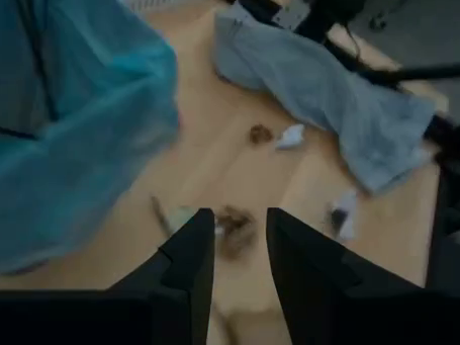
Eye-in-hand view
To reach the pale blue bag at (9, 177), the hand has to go left.
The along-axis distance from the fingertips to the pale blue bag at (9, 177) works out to 1.9 inches.
